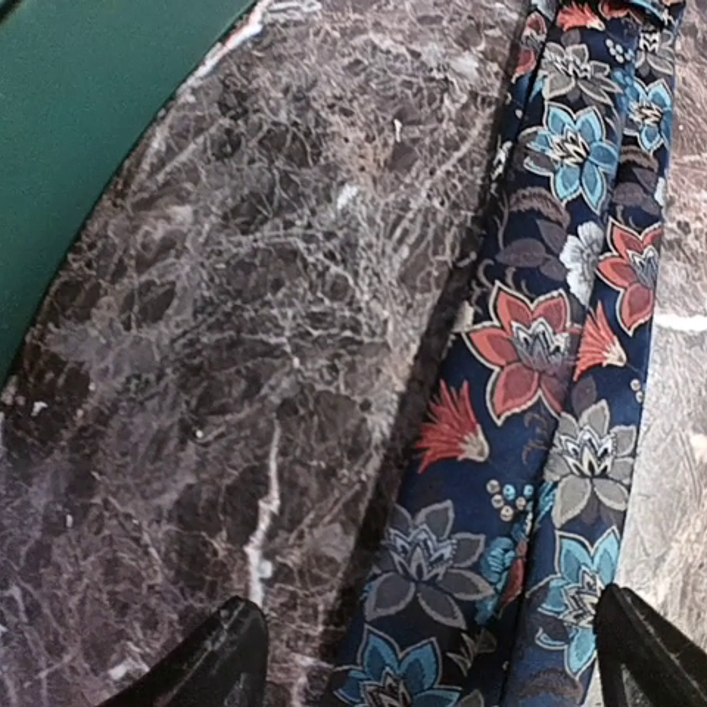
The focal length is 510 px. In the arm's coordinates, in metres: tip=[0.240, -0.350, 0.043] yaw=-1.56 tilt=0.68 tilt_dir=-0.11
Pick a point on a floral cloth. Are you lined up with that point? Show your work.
Floral cloth: pixel (497, 563)
Where the gripper would land, going straight down: (425, 605)
Gap right in the image ≈ 0.017 m
Gap up in the image ≈ 0.010 m
Image right, in the arm's axes = (cos(yaw), sin(yaw)) = (cos(-1.56), sin(-1.56)) = (0.011, -1.000)
Image up, in the arm's axes = (-sin(yaw), cos(yaw)) = (1.000, 0.011)
Move = gap right × image right + gap up × image up = 0.017 × (0.011, -1.000) + 0.010 × (1.000, 0.011) = (0.010, -0.017) m
Goal = tip + move = (0.240, -0.350) + (0.010, -0.017) = (0.250, -0.367) m
Length of the move = √(0.010² + (-0.017)²) = 0.01972 m
Lined up (within 0.02 m)? 0.01972 < 0.02, so yes
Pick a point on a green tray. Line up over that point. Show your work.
Green tray: pixel (68, 80)
Where the gripper would land, going straight down: (425, 605)
Gap right in the image ≈ -0.092 m
Gap up in the image ≈ 0.123 m
Image right, in the arm's axes = (cos(yaw), sin(yaw)) = (cos(-1.56), sin(-1.56)) = (0.011, -1.000)
Image up, in the arm's axes = (-sin(yaw), cos(yaw)) = (1.000, 0.011)
Move = gap right × image right + gap up × image up = -0.092 × (0.011, -1.000) + 0.123 × (1.000, 0.011) = (0.122, 0.093) m
Goal = tip + move = (0.240, -0.350) + (0.122, 0.093) = (0.362, -0.257) m
Length of the move = √(0.122² + 0.093²) = 0.153 m
Lined up to begin with (within 0.02 m)? 0.153 ≥ 0.02, so no
